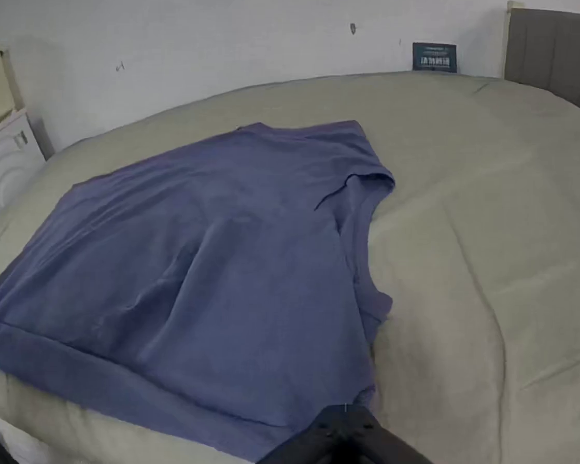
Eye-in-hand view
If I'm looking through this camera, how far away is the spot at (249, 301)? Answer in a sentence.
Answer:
By my estimate, the spot at (249, 301) is 0.218 m from the camera.
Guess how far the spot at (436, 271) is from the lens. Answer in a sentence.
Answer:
Measured from the camera, the spot at (436, 271) is 0.214 m away.
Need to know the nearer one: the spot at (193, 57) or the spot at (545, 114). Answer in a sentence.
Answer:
Of the spot at (193, 57) and the spot at (545, 114), nearest the camera position is the spot at (545, 114).
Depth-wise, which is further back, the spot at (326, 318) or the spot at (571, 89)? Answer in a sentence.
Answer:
Given the spot at (326, 318) and the spot at (571, 89), the farther one from the lens is the spot at (571, 89).
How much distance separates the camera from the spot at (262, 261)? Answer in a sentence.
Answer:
The camera sees the spot at (262, 261) at a depth of 0.245 m.
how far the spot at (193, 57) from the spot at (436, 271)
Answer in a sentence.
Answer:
The vector from the spot at (193, 57) to the spot at (436, 271) has a length of 1.244 m.
